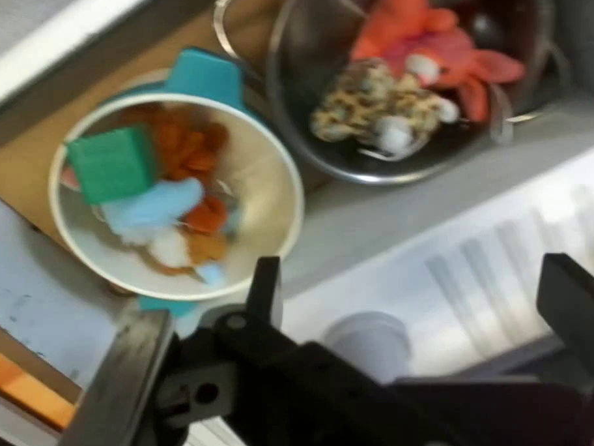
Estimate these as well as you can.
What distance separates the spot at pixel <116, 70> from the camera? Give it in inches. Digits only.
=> 10.7
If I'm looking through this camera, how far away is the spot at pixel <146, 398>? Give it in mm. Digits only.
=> 89
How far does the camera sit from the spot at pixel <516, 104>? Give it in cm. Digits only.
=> 23.2
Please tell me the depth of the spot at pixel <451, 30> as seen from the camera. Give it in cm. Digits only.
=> 22.8
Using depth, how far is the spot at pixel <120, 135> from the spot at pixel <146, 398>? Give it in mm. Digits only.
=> 153
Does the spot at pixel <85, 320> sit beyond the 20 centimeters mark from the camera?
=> yes
